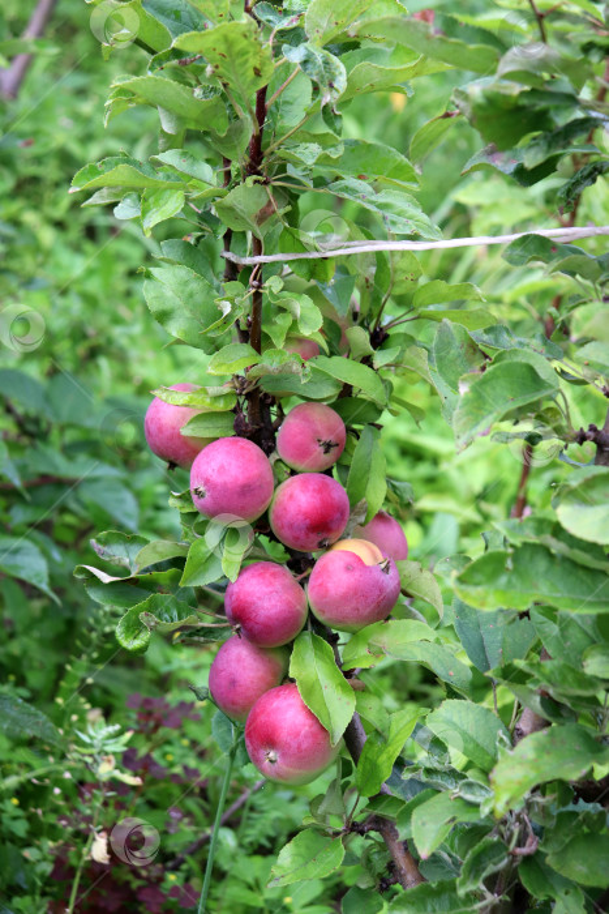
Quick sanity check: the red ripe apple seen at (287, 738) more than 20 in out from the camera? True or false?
True.
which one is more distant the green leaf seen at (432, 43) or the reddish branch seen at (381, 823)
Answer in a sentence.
The reddish branch is more distant.
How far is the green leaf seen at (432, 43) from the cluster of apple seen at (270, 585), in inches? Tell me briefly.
Looks like 15.4 in.
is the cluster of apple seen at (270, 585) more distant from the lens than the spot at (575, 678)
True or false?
True.
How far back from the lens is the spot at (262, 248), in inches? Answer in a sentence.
I'd say 39.9 in.
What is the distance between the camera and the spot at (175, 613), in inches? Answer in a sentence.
It's about 40.3 in away.
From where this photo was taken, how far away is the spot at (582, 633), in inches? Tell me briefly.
Somewhere near 34.5 in.
